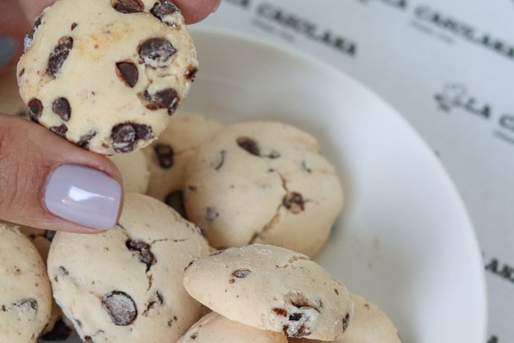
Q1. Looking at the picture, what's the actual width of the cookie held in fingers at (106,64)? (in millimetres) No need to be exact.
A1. I'd say 39 mm.

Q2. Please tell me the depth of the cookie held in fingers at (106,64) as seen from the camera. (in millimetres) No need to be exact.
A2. Roughly 334 mm from the viewpoint.

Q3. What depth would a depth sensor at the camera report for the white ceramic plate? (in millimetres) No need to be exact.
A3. I'd say 405 mm.

